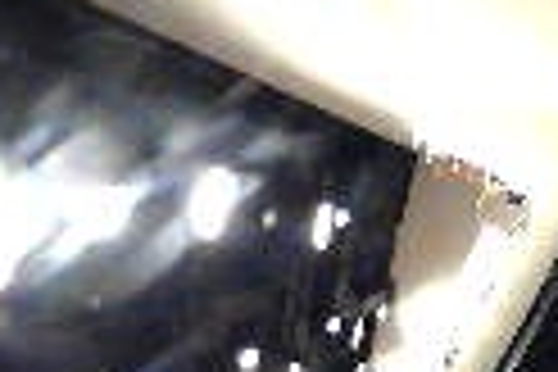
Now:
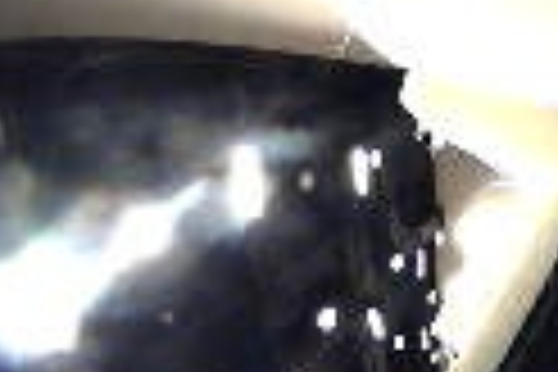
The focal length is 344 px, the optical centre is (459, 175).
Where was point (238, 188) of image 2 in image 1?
[201, 205]
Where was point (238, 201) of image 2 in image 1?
[197, 218]
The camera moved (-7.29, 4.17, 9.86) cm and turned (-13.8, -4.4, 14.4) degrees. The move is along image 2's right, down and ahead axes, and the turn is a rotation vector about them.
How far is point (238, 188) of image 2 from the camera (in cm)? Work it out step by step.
Match in image 1: (201, 205)
Lens distortion: too large to triangulate
Estimated depth ~ 268.7 cm
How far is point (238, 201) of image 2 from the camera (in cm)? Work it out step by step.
Match in image 1: (197, 218)
Lens distortion: too large to triangulate
Estimated depth ~ 268.3 cm
